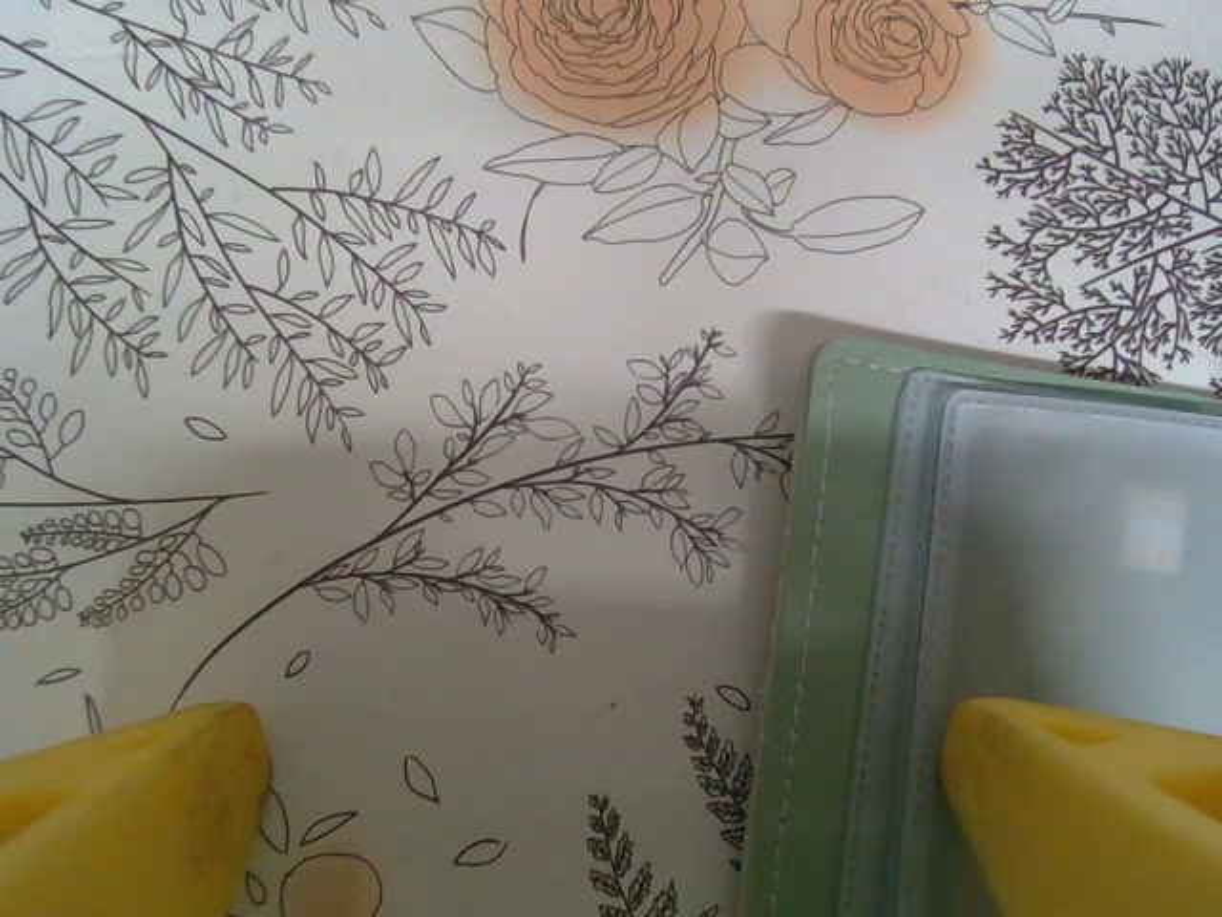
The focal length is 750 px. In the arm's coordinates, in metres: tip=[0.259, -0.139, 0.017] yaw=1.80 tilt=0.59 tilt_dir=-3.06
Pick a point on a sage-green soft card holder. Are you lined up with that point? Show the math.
Sage-green soft card holder: at (837, 778)
Going straight down, the gripper lands at: (627, 721)
Offset right in the picture: about 0.028 m
Offset up in the picture: about -0.008 m
Picture right, in the arm's axes = (cos(yaw), sin(yaw)) = (cos(1.80), sin(1.80)) = (-0.227, 0.974)
Picture up, in the arm's axes = (-sin(yaw), cos(yaw)) = (-0.974, -0.227)
Move = offset right * picture right + offset up * picture up = 0.028 * (-0.227, 0.974) + (-0.008) * (-0.974, -0.227) = (0.001, 0.029) m
Goal = tip + move = (0.259, -0.139) + (0.001, 0.029) = (0.260, -0.110) m
Distance to move = sqrt(0.001^2 + 0.029^2) = 0.029 m
Lined up (within 0.02 m)? 0.029 >= 0.02, so no
